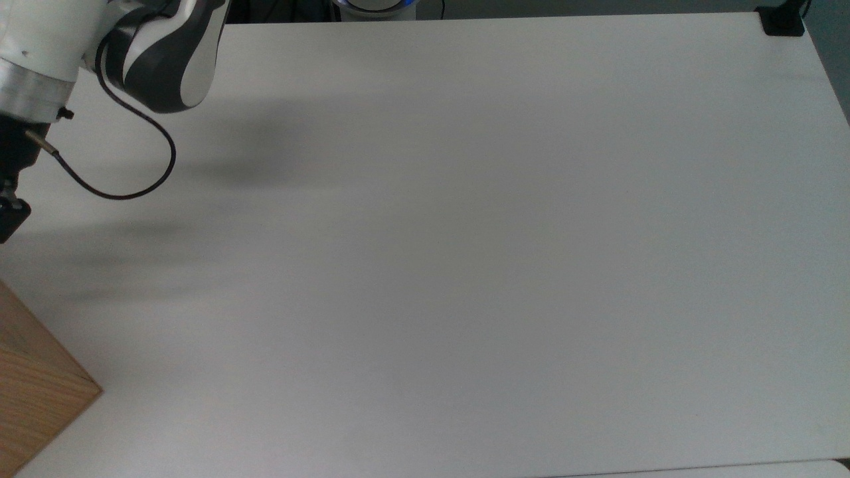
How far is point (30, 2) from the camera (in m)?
0.531
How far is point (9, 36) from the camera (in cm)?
53.9
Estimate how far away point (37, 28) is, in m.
0.541
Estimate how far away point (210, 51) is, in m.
0.652
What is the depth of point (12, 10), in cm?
53.2
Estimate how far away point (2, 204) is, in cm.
57.0
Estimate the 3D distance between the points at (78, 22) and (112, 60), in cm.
6.3
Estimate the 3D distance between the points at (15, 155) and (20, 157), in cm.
0.6
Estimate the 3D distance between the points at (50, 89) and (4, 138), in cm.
6.4
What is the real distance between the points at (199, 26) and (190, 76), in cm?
5.4
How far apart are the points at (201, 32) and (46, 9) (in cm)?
14.2
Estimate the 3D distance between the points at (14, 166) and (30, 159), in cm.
1.8
